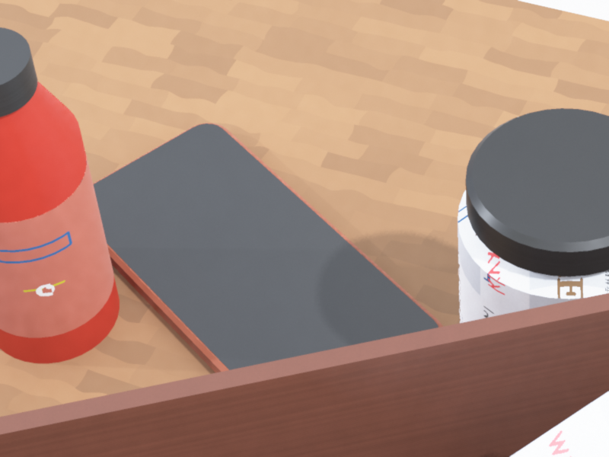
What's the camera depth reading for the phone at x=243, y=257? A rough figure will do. around 679 mm
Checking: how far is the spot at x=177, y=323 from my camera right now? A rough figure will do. around 661 mm
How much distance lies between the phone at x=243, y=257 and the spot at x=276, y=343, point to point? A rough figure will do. around 44 mm
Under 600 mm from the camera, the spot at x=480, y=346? yes
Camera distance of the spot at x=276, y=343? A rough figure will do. around 649 mm
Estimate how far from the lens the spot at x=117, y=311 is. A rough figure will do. around 674 mm
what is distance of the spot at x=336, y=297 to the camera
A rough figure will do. around 662 mm
